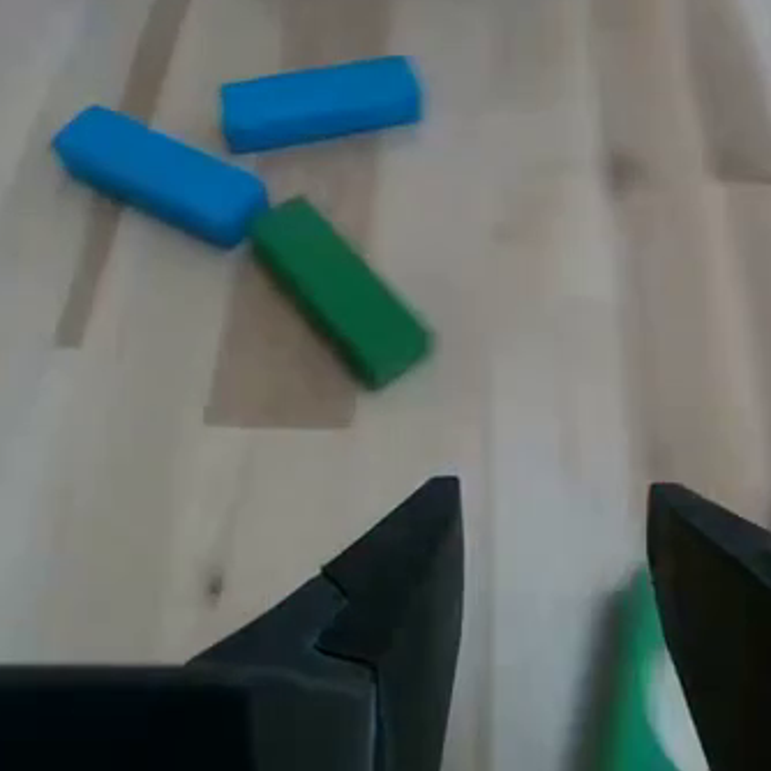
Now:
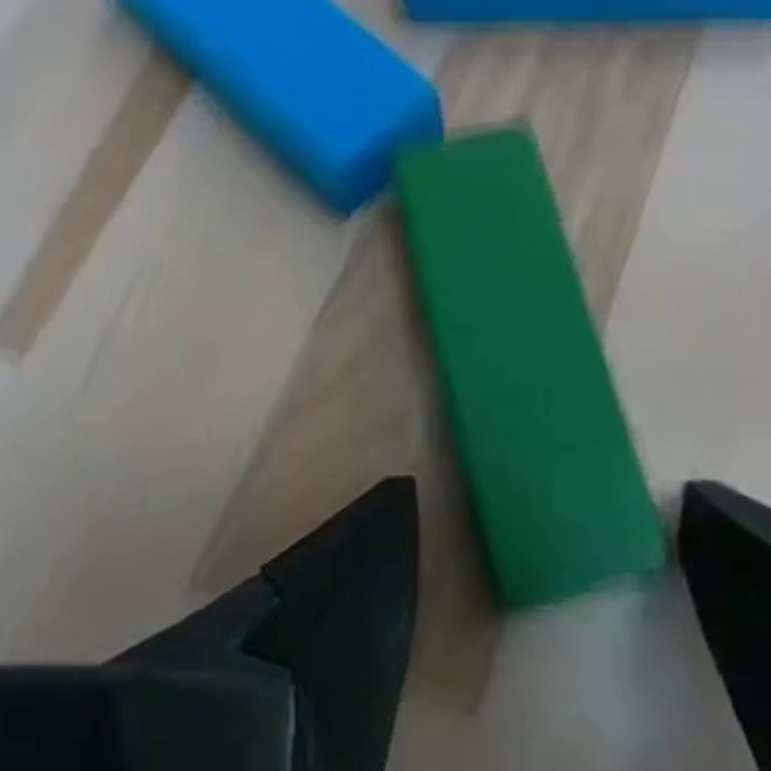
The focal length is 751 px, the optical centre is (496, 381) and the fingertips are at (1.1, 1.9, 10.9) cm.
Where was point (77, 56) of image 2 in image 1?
[49, 203]
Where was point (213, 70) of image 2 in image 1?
[139, 193]
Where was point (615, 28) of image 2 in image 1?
[341, 139]
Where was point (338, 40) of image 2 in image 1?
[208, 168]
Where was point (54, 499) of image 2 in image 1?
[122, 402]
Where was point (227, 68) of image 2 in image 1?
[153, 191]
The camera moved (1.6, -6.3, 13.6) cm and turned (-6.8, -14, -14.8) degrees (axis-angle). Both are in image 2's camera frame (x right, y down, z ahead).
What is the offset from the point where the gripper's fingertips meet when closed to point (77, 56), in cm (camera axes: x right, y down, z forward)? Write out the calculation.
Same point in image 1: (49, 203)
Lens distortion: small
With the camera's turn undone = (49, 203) rotated by (6.8, 14, 14.8) degrees = (321, 48)
Parallax in x = 321 - 77 = 244 px
Pixels from centre = 321 - 496 = -175 px
Depth = (focal length × move right - pixels from centre × move ahead) / parallax = (751 × 1.6 - (-175) × 13.6) / 244 = (1201.6 - (-2380)) / 244 = 3581.6 / 244 = 14.7 cm
Right of the camera = (x - centre x) × depth / focal length = (77 - 496) × 14.7 / 751 = -8.2 cm
Down from the camera = (y - centre y) × depth / focal length = (56 - 381) × 14.7 / 751 = -6.4 cm
Offset = (right, down, depth) - fingertips = (-8.2, -6.4, 14.7) - (1.1, 1.9, 10.9) = (-9.3, -8.3, 3.8) cm
Would closing now pinch that exact spot? no
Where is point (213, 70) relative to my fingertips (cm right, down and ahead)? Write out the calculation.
Same point in image 1: (139, 193)
Lens distortion: small
With the camera's turn undone = (139, 193) rotated by (6.8, 14, 14.8) degrees = (400, 53)
Parallax in x = 400 - 213 = 187 px
Pixels from centre = 400 - 496 = -96 px
Depth = (focal length × move right - pixels from centre × move ahead) / parallax = (751 × 1.6 - (-96) × 13.6) / 187 = (1201.6 - (-1305.6)) / 187 = 2507.2 / 187 = 13.4 cm
Right of the camera = (x - centre x) × depth / focal length = (213 - 496) × 13.4 / 751 = -5.0 cm
Down from the camera = (y - centre y) × depth / focal length = (70 - 381) × 13.4 / 751 = -5.5 cm
Offset = (right, down, depth) - fingertips = (-5.0, -5.5, 13.4) - (1.1, 1.9, 10.9) = (-6.1, -7.4, 2.5) cm
Would closing now pinch that exact spot? no
